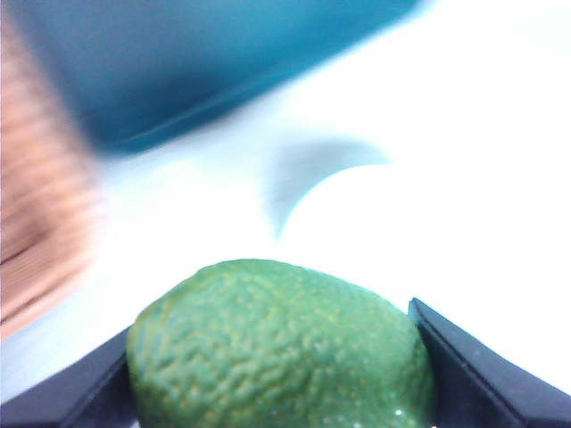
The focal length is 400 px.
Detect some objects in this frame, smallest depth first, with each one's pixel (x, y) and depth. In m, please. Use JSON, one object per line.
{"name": "brown wicker basket", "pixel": [46, 185], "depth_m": 0.223}
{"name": "white round object", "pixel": [489, 250], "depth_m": 0.330}

